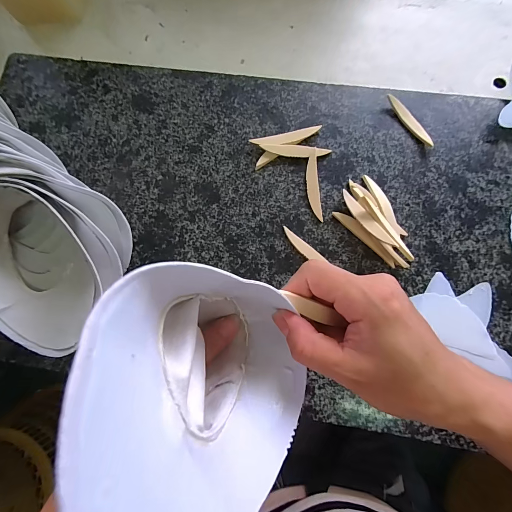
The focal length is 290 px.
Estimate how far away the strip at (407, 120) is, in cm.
34.5
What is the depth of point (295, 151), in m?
0.339
